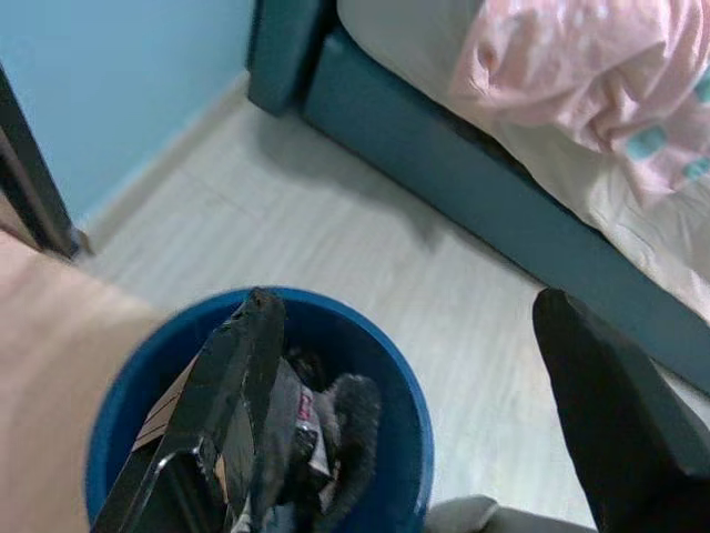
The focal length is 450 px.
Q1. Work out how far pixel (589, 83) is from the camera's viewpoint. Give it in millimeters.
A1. 479 mm

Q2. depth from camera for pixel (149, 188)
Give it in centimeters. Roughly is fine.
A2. 70 cm

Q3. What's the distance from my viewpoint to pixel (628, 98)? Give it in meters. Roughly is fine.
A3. 0.48 m

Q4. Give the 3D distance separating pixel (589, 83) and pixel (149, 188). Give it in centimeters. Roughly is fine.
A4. 61 cm

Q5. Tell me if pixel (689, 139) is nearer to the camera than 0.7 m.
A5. Yes

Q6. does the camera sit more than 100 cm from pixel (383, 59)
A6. No

